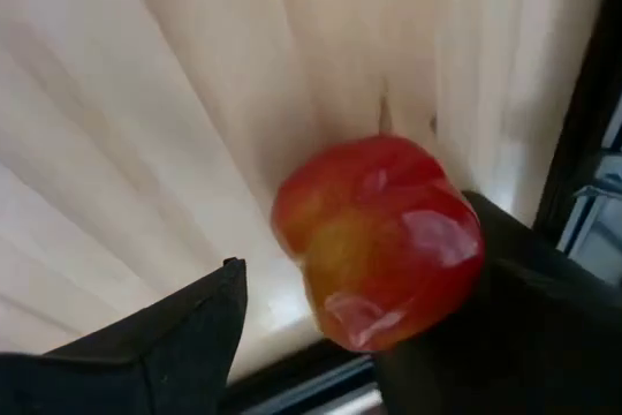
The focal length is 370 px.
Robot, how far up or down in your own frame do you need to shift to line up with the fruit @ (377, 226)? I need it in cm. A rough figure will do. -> 2 up
